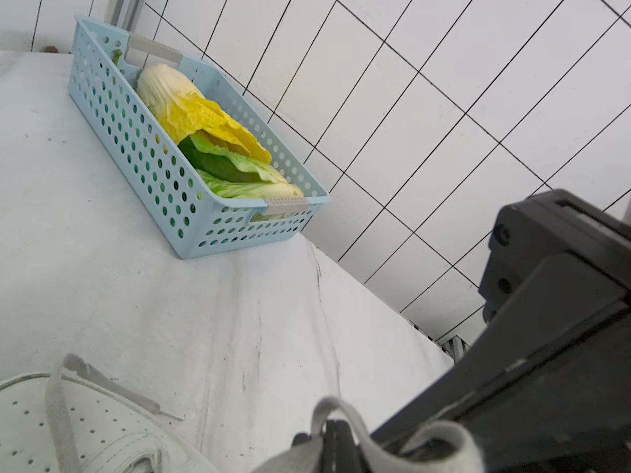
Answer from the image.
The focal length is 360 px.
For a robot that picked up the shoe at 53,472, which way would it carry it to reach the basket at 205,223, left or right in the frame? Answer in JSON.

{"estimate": "right"}

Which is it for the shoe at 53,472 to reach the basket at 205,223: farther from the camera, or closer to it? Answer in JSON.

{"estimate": "farther"}

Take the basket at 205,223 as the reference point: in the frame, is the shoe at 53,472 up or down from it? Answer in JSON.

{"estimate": "down"}

